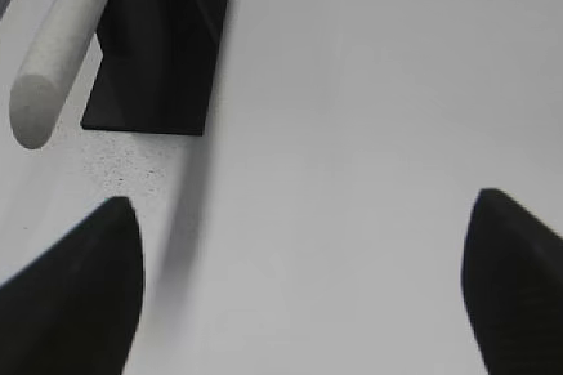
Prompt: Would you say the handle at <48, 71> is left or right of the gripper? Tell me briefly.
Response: My answer: left.

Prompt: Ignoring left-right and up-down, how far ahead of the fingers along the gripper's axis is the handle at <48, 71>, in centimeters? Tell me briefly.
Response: The handle at <48, 71>: 13.7 cm.

